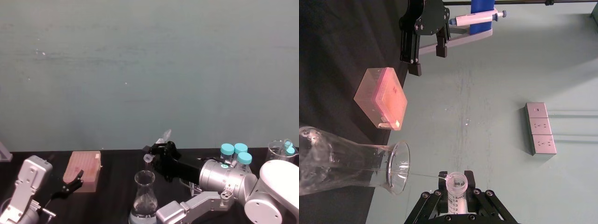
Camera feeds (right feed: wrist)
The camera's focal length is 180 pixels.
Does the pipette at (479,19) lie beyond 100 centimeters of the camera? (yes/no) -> no
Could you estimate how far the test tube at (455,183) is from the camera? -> 14.5 centimeters
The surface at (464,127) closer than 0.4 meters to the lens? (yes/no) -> no
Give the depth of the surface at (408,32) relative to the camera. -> 23.5 centimeters
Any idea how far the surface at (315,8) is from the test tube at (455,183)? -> 30.1 centimeters
